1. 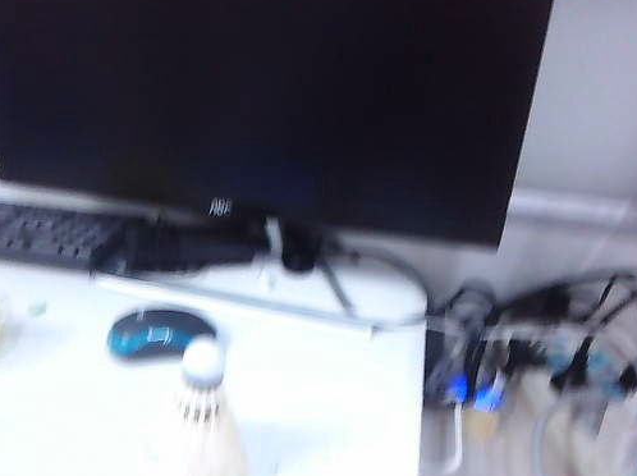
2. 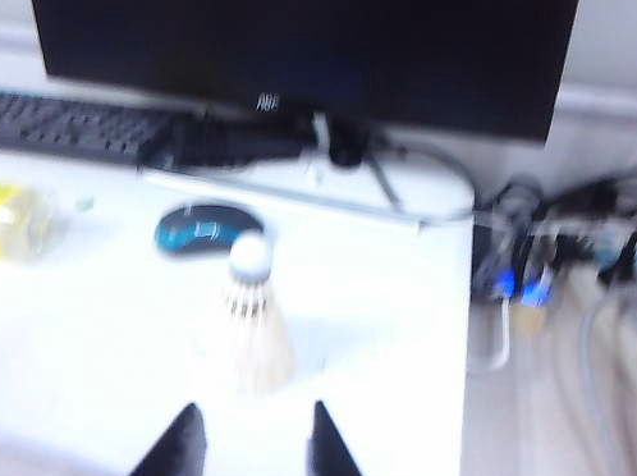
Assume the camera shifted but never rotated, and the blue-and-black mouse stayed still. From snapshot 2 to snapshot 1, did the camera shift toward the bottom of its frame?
No
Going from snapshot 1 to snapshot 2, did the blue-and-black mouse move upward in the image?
Yes
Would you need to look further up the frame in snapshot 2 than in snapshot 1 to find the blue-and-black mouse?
Yes
